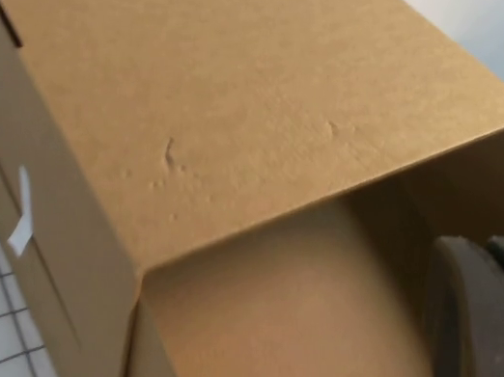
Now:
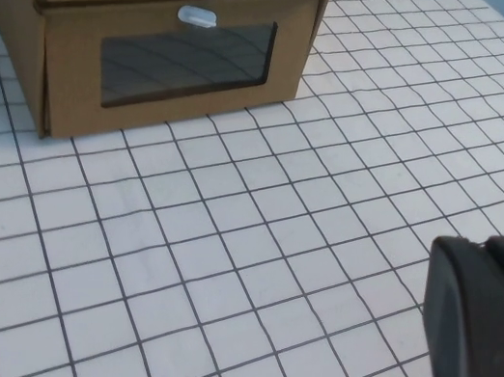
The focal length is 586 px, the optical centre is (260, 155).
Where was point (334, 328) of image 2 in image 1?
out of view
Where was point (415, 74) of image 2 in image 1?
hidden
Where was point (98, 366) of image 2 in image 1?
out of view
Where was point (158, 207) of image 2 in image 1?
out of view
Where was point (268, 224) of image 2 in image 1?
out of view
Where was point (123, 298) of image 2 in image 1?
out of view
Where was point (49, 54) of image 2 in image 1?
out of view
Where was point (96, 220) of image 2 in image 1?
out of view
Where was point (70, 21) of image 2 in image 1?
out of view
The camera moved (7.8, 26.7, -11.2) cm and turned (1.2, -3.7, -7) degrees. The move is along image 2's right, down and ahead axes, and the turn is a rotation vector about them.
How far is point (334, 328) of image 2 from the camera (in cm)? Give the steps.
In image 1: out of view, so can't triangulate
Estimated depth ≈ 45.8 cm
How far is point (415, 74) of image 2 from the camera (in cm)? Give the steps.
In image 1: hidden, so can't triangulate
Estimated depth ≈ 72.8 cm
